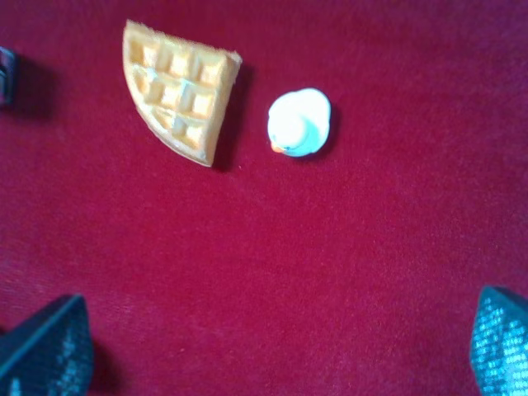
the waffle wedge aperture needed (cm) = 7.3
